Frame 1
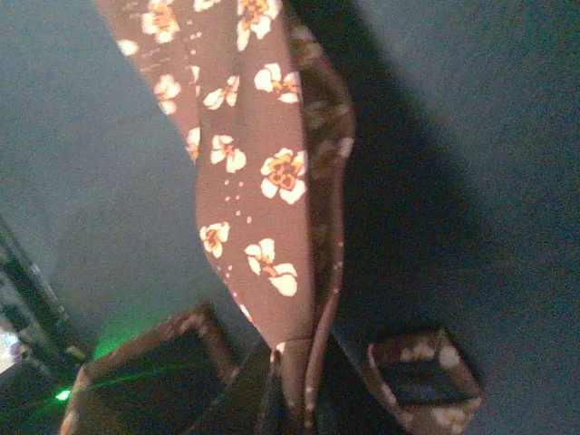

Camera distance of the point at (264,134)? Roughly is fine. Roughly 3 in
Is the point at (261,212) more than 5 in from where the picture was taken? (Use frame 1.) No
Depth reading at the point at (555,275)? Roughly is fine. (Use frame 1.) Roughly 3 in
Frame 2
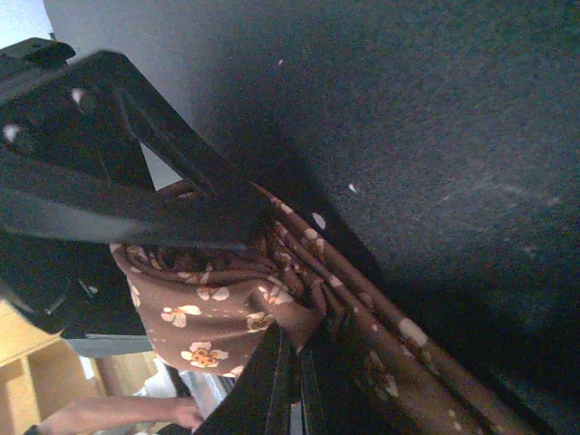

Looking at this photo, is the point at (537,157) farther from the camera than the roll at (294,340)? No
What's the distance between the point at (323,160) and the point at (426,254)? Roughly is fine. Roughly 1 in
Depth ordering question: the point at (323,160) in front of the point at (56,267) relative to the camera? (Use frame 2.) Yes
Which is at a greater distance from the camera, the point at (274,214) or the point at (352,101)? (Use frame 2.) The point at (274,214)
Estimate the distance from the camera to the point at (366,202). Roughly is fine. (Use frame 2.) Roughly 3 in
